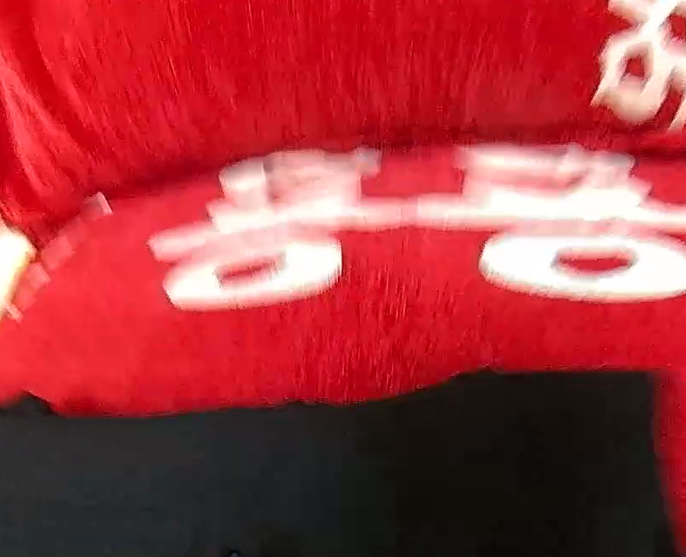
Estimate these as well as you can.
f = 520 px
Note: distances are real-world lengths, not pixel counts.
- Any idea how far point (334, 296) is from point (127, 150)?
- approx 0.282 meters
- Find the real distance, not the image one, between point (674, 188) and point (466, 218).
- My estimate is 0.151 meters.
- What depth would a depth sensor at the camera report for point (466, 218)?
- About 0.309 meters.
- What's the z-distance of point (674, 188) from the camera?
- I'd estimate 0.306 meters.
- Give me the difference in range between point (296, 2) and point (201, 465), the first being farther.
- Roughly 0.182 meters.
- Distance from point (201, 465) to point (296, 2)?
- Roughly 0.307 meters.
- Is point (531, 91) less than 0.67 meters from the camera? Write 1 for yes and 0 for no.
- 1
